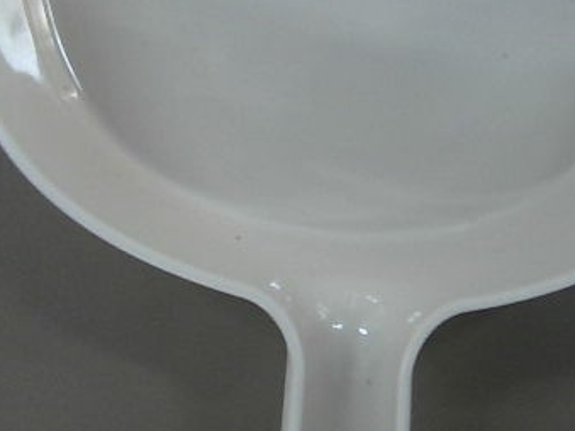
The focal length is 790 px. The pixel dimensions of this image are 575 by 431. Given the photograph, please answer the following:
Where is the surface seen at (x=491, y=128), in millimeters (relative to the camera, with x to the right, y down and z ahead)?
(65, -28, 250)

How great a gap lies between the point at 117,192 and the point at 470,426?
13.7 centimetres

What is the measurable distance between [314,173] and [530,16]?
85 millimetres

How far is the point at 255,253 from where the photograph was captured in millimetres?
240

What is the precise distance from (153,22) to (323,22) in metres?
0.052

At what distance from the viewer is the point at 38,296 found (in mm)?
252

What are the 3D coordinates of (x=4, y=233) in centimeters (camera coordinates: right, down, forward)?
(-8.8, 0.6, 25.1)

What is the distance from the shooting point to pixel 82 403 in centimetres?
25.5

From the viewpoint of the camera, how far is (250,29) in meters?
0.247

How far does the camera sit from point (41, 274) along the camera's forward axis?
25.2cm

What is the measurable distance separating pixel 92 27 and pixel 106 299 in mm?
84

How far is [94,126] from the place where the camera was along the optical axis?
0.806 feet

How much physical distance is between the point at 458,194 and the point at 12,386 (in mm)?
154

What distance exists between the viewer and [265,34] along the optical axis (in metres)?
0.247

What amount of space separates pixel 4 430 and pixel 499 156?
0.591 feet

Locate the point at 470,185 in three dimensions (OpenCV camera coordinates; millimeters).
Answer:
(59, -10, 251)

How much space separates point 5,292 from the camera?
252 millimetres

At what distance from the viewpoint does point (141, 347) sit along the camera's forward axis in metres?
0.254
